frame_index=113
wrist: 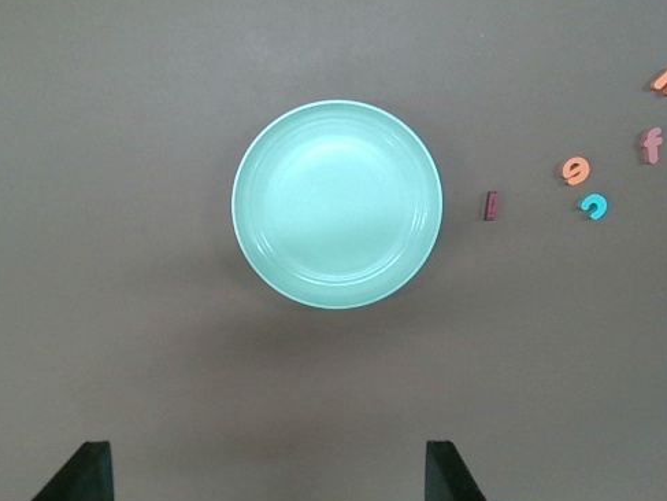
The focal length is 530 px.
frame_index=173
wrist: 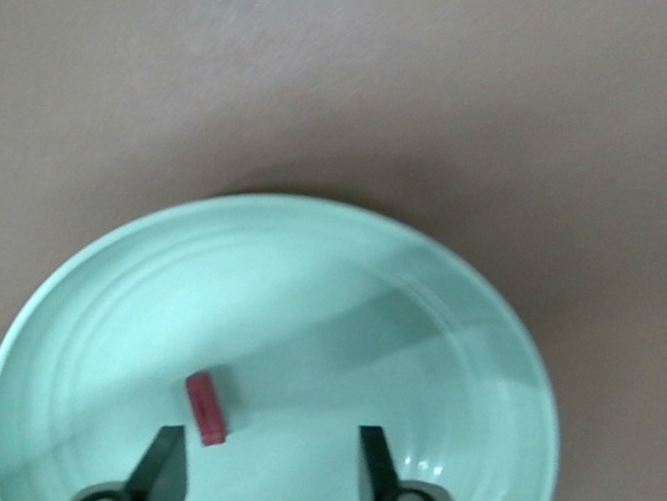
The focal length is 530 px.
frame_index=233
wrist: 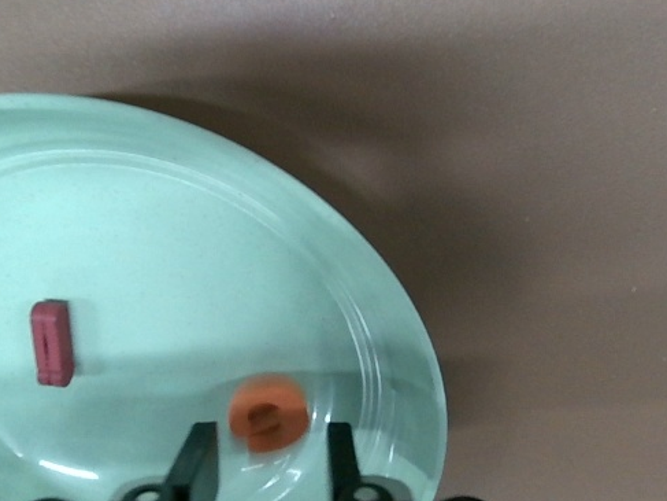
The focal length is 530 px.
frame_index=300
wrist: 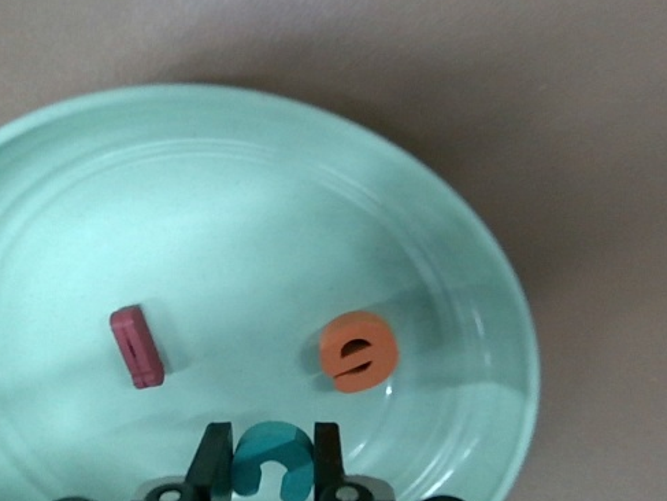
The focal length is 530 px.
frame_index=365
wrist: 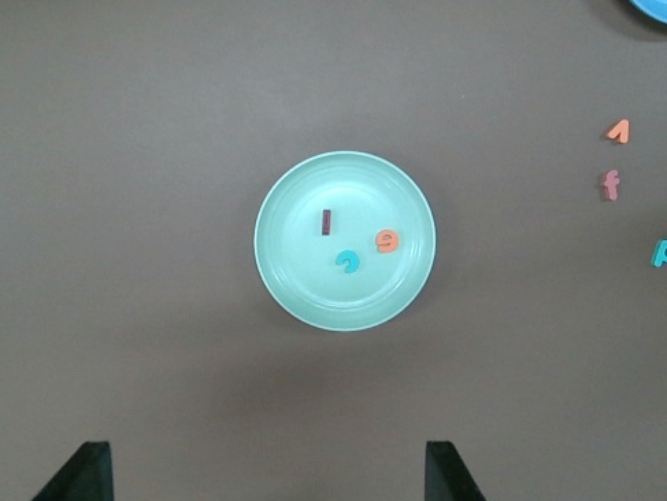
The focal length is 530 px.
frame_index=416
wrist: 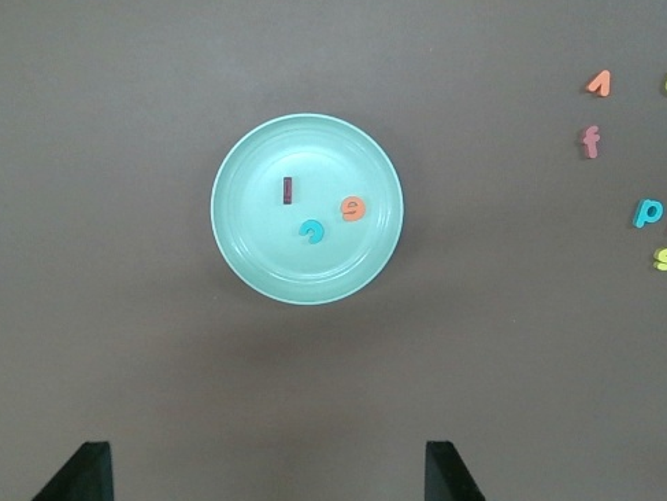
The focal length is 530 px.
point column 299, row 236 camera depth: 56.8cm
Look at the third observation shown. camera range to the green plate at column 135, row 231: 14.3cm
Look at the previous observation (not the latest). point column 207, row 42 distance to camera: 57.1cm
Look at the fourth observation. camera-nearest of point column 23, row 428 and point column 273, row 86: point column 273, row 86
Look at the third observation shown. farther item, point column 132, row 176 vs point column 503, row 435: point column 503, row 435
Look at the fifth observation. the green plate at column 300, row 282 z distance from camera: 60.1cm
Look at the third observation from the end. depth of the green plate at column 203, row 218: 15.4cm
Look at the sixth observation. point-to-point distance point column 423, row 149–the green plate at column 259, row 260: 21.0cm
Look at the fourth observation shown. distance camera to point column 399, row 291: 16.5cm
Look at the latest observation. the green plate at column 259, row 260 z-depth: 56.6cm
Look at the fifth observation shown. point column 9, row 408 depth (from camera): 60.5cm
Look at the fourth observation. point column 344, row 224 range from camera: 15.5cm
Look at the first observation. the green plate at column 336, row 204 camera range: 51.9cm
